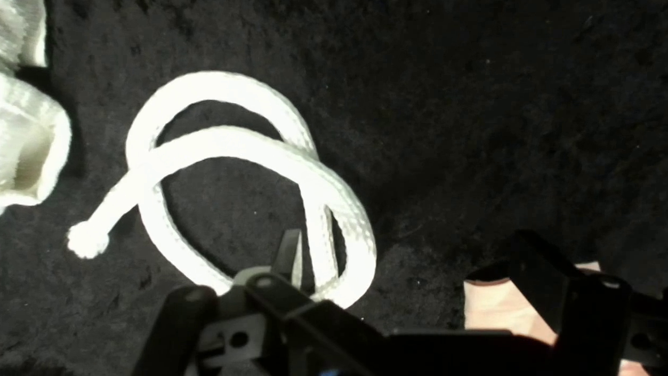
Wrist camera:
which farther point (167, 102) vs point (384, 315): point (384, 315)
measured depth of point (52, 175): 20 centimetres
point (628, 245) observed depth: 19 centimetres
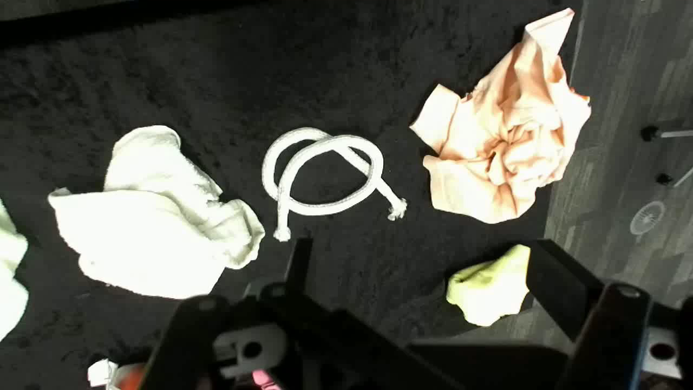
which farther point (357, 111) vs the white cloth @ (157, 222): point (357, 111)
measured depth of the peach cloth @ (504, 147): 48 centimetres
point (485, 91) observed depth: 47 centimetres
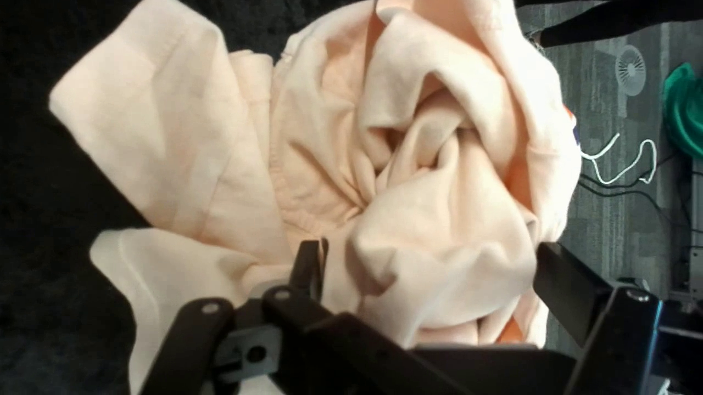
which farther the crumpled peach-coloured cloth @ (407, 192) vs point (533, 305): point (533, 305)
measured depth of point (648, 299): 11 centimetres
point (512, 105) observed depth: 15 centimetres
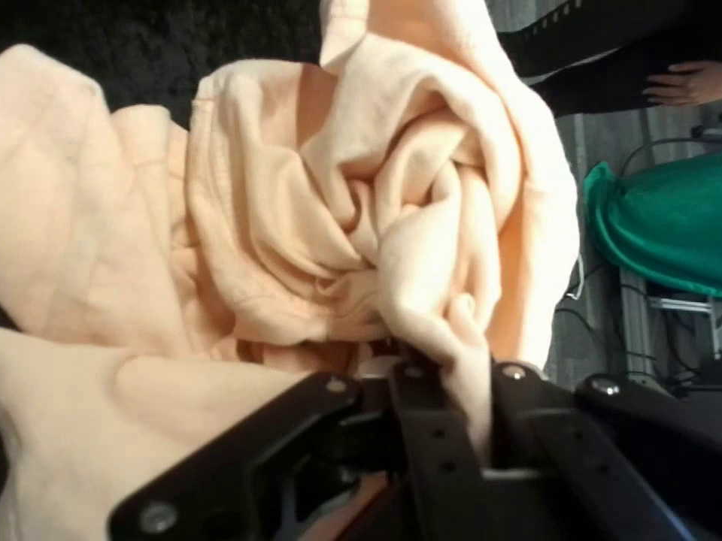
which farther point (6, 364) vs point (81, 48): point (81, 48)
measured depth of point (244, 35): 23 centimetres
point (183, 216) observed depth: 18 centimetres
